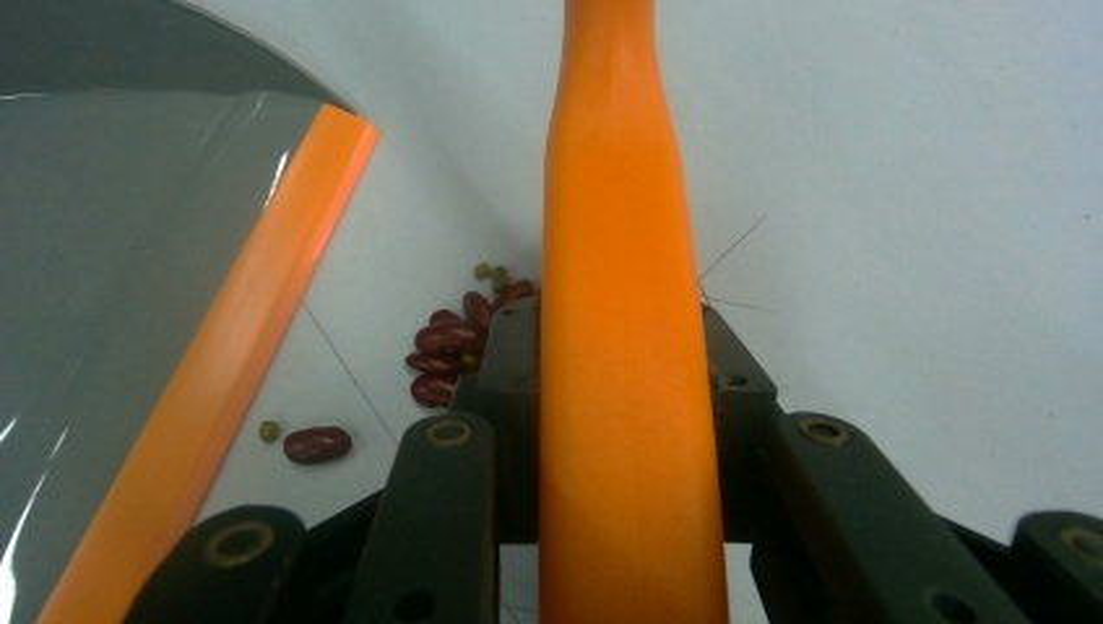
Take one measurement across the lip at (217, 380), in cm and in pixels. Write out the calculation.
Real span ~ 1.7 cm
Endpoints: (184, 362), (250, 398)
Span in pixels = sqrt((250 - 184)**2 + (398 - 362)**2) = 75 px
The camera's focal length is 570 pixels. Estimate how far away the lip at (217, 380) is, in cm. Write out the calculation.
Distance = focal length * real span / span in pixels = 570 * 1.7 / 75 = 12.9 cm
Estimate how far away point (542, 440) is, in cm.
7.5
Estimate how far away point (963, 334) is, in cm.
15.6
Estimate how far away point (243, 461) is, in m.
0.13
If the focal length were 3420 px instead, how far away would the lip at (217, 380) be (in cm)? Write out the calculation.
Distance = focal length * real span / span in pixels = 3420 * 1.7 / 75 = 77.5 cm
